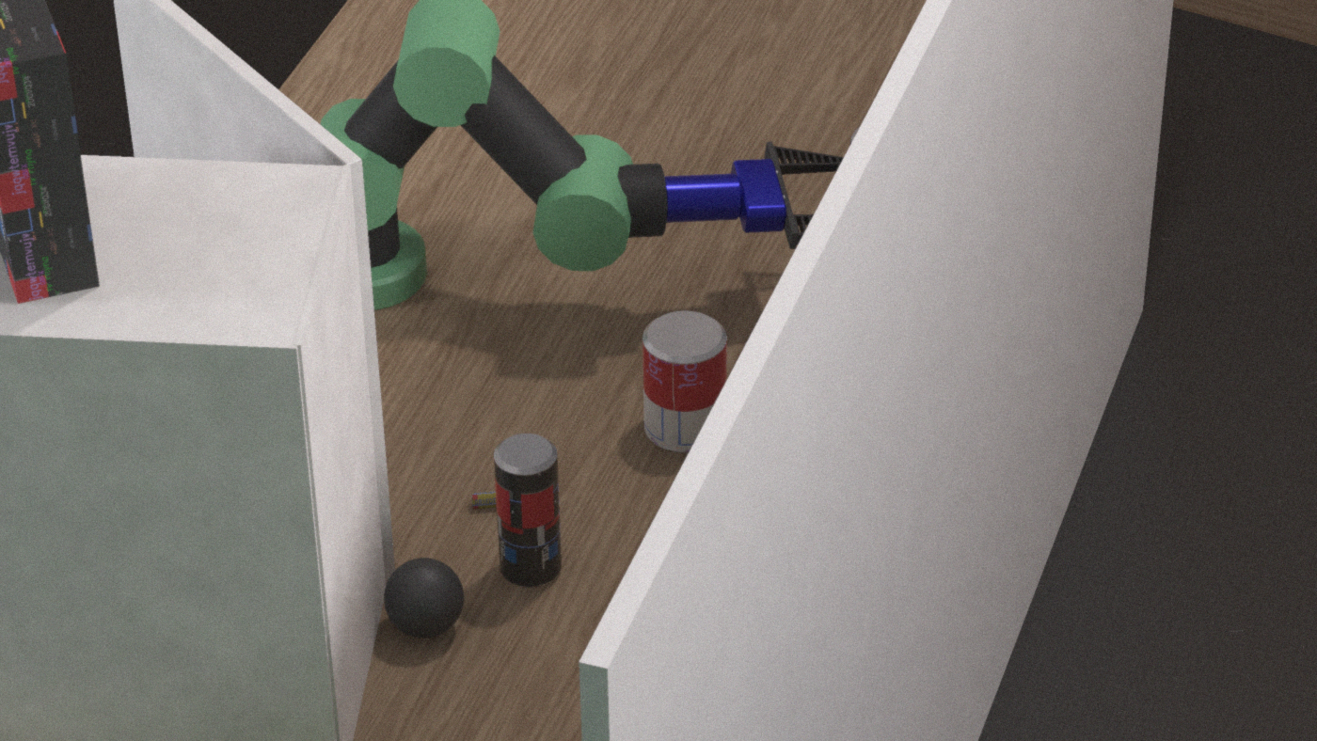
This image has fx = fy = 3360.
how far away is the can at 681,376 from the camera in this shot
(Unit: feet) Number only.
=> 9.7
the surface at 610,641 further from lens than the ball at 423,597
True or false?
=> False.
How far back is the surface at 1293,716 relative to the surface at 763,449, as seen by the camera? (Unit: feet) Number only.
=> 4.3
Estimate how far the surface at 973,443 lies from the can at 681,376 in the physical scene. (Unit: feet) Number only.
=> 1.7
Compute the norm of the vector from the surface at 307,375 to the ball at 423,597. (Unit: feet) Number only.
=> 1.3
